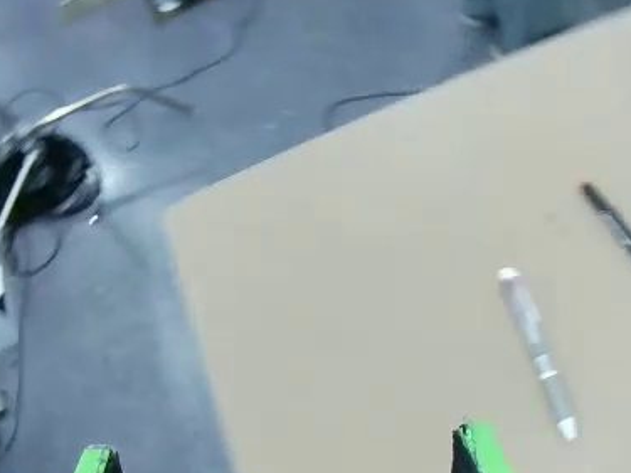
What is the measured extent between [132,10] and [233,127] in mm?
828

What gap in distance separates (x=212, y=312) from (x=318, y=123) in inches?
49.84

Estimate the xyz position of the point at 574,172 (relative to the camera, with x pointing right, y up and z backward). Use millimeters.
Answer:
(225, 58, -496)

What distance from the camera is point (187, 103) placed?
1.885 metres

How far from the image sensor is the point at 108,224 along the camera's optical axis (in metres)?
1.760

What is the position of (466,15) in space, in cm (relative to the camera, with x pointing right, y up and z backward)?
(45.5, 65.5, -169.9)

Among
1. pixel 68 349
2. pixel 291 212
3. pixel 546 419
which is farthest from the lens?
pixel 68 349

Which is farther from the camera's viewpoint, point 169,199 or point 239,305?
point 169,199

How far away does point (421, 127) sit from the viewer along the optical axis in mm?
551

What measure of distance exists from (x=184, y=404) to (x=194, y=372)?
85 millimetres

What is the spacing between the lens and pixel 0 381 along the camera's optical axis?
1.614 m

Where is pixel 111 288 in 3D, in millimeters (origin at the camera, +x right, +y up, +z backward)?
(-575, -144, -1655)

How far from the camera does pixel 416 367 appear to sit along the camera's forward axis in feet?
1.507

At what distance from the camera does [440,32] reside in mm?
1760

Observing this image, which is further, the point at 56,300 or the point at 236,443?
the point at 56,300

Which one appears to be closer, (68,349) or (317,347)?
(317,347)

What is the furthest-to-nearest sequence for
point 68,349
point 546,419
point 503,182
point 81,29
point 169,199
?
point 81,29
point 169,199
point 68,349
point 503,182
point 546,419

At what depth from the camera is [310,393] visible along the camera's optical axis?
471mm

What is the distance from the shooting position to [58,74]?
7.064 feet

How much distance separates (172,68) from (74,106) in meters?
0.397

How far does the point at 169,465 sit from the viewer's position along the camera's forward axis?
1.391 metres

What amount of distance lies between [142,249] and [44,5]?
1.488 meters

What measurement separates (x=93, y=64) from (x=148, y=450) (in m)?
1.437
